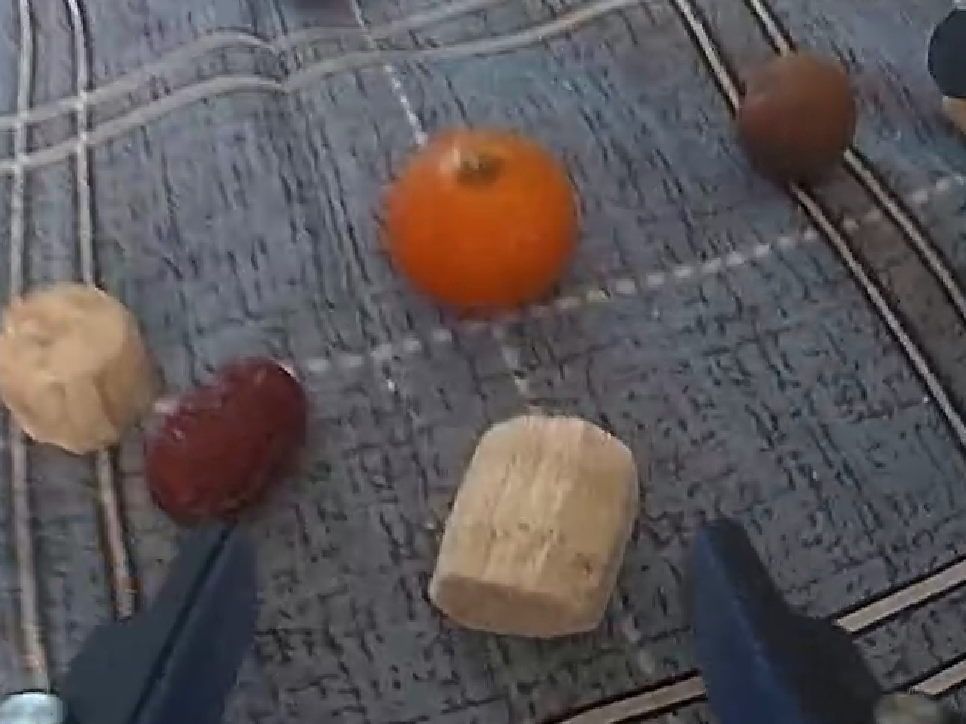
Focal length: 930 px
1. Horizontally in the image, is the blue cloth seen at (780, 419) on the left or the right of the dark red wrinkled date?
Right
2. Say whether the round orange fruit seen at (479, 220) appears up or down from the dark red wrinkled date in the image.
Up
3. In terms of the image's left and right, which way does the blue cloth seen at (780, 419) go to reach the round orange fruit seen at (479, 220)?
Left
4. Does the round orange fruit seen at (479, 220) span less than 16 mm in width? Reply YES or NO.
NO
